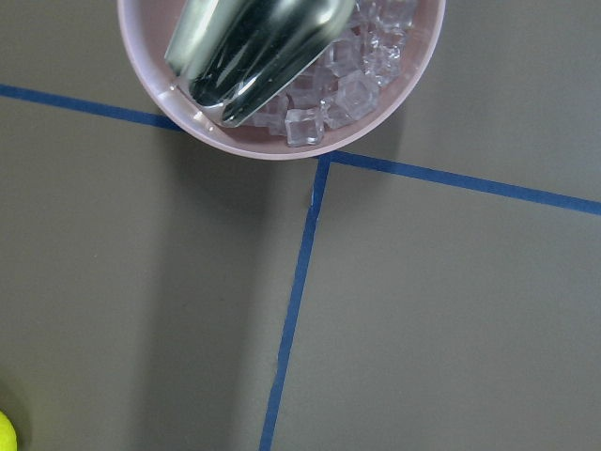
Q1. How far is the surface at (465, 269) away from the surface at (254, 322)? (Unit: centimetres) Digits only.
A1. 18.4

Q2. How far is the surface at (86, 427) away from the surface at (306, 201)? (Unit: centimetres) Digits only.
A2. 28.6

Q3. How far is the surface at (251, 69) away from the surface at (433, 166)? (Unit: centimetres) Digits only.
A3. 16.8

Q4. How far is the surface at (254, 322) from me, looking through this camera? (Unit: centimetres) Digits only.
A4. 37.7

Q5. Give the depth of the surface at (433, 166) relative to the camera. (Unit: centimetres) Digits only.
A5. 35.9

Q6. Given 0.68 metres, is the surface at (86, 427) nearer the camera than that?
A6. Yes.

